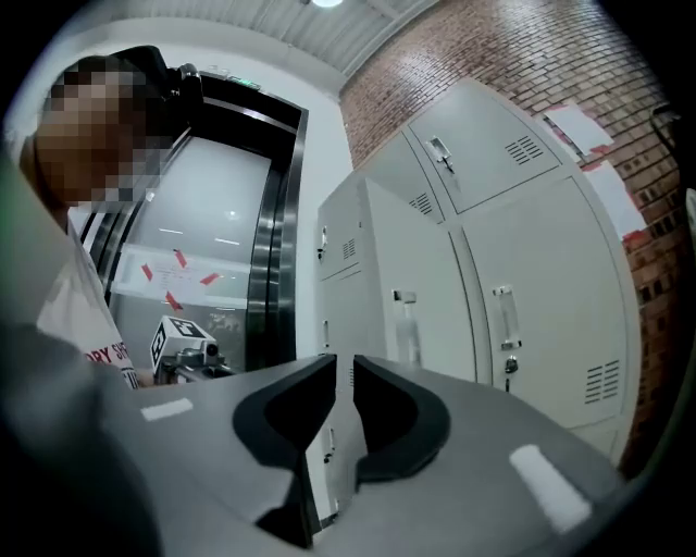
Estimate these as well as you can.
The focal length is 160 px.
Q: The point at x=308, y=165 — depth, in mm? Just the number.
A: 1060
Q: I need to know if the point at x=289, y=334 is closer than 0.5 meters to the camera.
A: nope
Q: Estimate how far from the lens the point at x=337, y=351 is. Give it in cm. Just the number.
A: 57.6
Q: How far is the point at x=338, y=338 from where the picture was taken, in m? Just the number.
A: 0.582
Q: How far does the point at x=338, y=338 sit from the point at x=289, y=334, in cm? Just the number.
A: 20.9
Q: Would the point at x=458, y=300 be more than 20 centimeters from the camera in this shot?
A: yep
